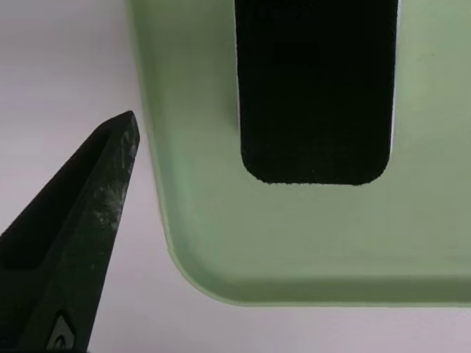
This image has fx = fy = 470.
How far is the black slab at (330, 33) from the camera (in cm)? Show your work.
True size: about 5.5 cm
Edges: (236, 33), (395, 33)
Size in pixels = 395 - 236 = 159 px
Depth = focal length * true size / size in pixels = 470 * 5.5 / 159 = 16.3 cm
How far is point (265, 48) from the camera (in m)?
0.163
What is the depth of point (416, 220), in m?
0.208
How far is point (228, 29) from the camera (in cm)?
19.3
